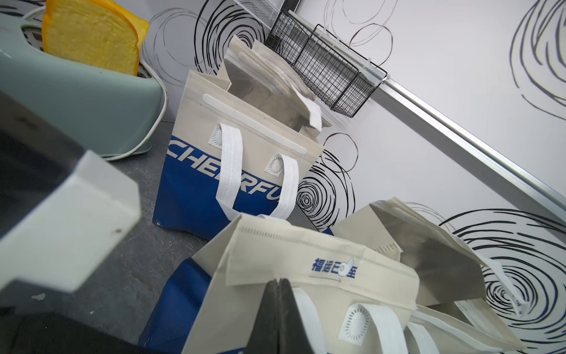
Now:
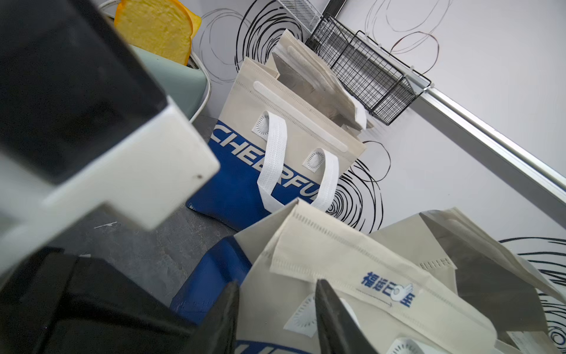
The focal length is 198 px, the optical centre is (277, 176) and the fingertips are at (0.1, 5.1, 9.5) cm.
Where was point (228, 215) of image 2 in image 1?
[198, 227]
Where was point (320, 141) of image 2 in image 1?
[279, 147]
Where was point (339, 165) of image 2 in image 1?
[299, 168]
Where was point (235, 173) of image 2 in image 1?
[197, 185]
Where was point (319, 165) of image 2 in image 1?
[281, 170]
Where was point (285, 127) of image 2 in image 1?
[240, 138]
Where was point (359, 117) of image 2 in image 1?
[313, 120]
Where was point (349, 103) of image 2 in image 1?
[304, 106]
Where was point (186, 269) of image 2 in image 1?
[157, 289]
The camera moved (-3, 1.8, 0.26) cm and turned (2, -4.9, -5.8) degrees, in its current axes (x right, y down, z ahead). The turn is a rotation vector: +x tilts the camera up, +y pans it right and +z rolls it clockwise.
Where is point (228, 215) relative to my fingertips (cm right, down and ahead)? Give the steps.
Same point in image 1: (198, 227)
Lens distortion: small
Without the rotation = (198, 227) rotated by (-2, 4.9, 5.8) degrees = (211, 225)
Parallax in x = 211 - 228 = -17 px
Pixels from centre = 211 - 277 = -66 px
Depth = (focal length · move right - pixels from centre · move ahead) / parallax = (198 · (-3) - (-66) · 0.26) / (-17) = (-594 - (-17.16)) / (-17) = -576.84 / (-17) = 33.9 cm
Right of the camera ≈ -8.3 cm
Down from the camera ≈ 6.2 cm
Offset = (right, down, depth) - fingertips = (-8.3, 6.2, 33.9) - (0.1, 5.1, 9.5) = (-8.4, 1.1, 24.4) cm
Would closing now pinch that exact spot? no
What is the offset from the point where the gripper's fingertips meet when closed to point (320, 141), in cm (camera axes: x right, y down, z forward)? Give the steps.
Same point in image 1: (279, 147)
Lens distortion: small
Without the rotation = (279, 147) rotated by (-2, 4.9, 5.8) degrees = (298, 155)
Parallax in x = 298 - 320 = -22 px
Pixels from centre = 298 - 277 = 21 px
Depth = (focal length · move right - pixels from centre · move ahead) / parallax = (198 · (-3) - 21 · 0.26) / (-22) = (-594 - 5.46) / (-22) = -599.46 / (-22) = 27.2 cm
Right of the camera ≈ 6.0 cm
Down from the camera ≈ -4.4 cm
Offset = (right, down, depth) - fingertips = (6.0, -4.4, 27.2) - (0.1, 5.1, 9.5) = (5.9, -9.5, 17.7) cm
Would closing now pinch that exact spot? no
